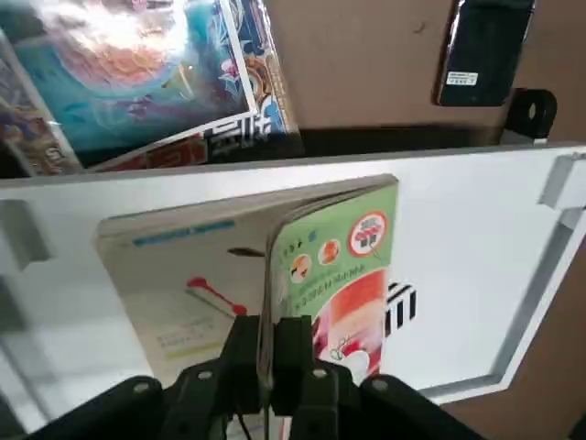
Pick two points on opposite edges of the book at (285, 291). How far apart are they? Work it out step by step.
True size ~ 16.2 cm
Edges: (129, 316), (388, 276)
Size in pixels = sqrt((388 - 129)**2 + (316 - 276)**2) = 262 px
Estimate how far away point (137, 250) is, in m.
0.19
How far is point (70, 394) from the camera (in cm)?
23.6
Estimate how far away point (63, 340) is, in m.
0.21
